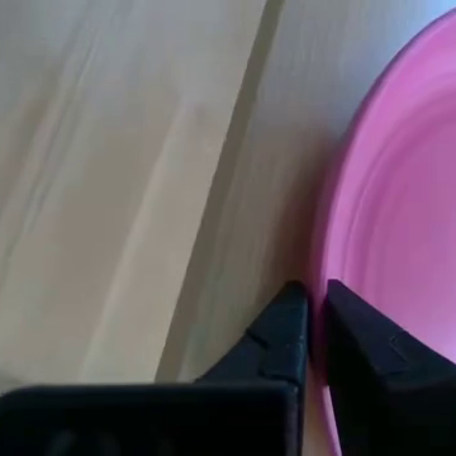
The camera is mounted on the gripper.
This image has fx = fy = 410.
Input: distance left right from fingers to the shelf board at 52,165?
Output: About 127 millimetres to the left, I think.
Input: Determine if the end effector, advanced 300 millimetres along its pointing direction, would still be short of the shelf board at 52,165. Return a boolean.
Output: false
